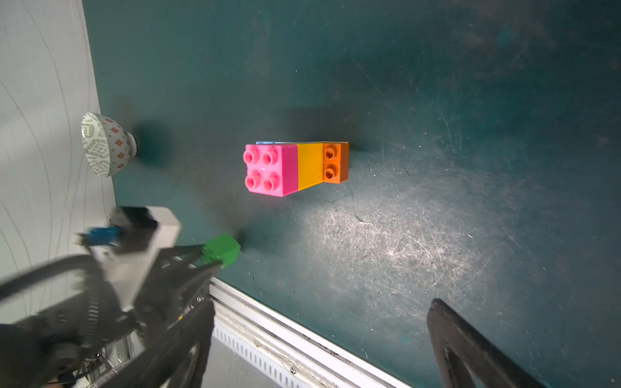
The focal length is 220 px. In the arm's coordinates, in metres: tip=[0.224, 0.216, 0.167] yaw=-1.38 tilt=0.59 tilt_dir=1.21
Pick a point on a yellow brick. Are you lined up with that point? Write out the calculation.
Yellow brick: at (309, 150)
Going straight down, the gripper lands at: (390, 219)
Gap right in the picture ~ -0.048 m
Gap up in the picture ~ 0.066 m
Picture right, in the arm's axes = (cos(yaw), sin(yaw)) = (cos(-1.38), sin(-1.38)) = (0.190, -0.982)
Picture up, in the arm's axes = (-sin(yaw), cos(yaw)) = (0.982, 0.190)
Move = gap right * picture right + gap up * picture up = -0.048 * (0.190, -0.982) + 0.066 * (0.982, 0.190) = (0.056, 0.060) m
Goal = tip + move = (0.224, 0.216) + (0.056, 0.060) = (0.280, 0.276) m
Length of the move = sqrt(0.056**2 + 0.060**2) = 0.082 m
Lined up (within 0.02 m)? 0.082 >= 0.02, so no
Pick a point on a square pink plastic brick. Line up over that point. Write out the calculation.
Square pink plastic brick: at (270, 160)
Going straight down, the gripper lands at: (390, 219)
Gap right in the picture ~ -0.055 m
Gap up in the picture ~ 0.059 m
Picture right, in the arm's axes = (cos(yaw), sin(yaw)) = (cos(-1.38), sin(-1.38)) = (0.190, -0.982)
Picture up, in the arm's axes = (-sin(yaw), cos(yaw)) = (0.982, 0.190)
Move = gap right * picture right + gap up * picture up = -0.055 * (0.190, -0.982) + 0.059 * (0.982, 0.190) = (0.047, 0.065) m
Goal = tip + move = (0.224, 0.216) + (0.047, 0.065) = (0.271, 0.281) m
Length of the move = sqrt(0.047**2 + 0.065**2) = 0.080 m
Already lined up (within 0.02 m)? 0.080 >= 0.02, so no
